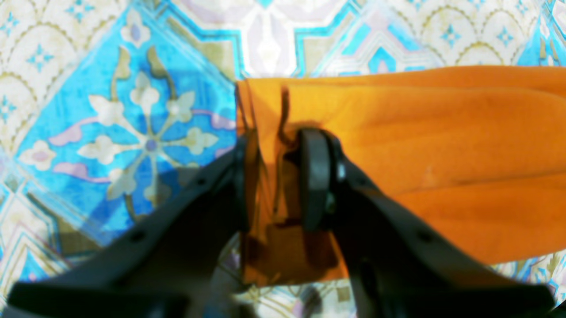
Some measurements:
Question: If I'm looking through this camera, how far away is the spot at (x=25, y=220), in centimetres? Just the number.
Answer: 11.1

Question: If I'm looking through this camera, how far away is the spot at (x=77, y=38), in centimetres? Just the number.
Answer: 11.2

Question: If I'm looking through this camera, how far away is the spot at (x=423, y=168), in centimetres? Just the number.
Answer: 12.0

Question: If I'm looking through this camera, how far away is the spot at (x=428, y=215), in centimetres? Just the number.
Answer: 12.5

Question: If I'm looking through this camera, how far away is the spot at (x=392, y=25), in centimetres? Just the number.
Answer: 13.3

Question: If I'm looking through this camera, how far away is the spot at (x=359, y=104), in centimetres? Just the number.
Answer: 11.1

